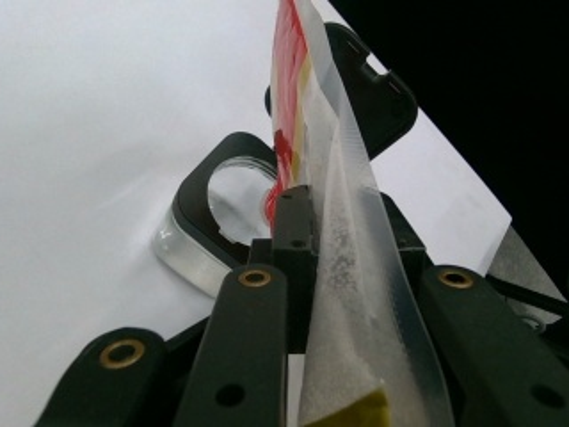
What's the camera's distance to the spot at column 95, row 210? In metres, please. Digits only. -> 0.259
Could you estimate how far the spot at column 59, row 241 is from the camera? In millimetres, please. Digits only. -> 243
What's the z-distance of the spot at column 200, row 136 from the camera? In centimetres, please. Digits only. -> 31.6
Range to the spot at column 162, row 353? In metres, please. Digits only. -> 0.063
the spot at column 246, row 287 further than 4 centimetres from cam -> yes
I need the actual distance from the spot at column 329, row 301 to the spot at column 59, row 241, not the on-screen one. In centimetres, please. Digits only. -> 22.3
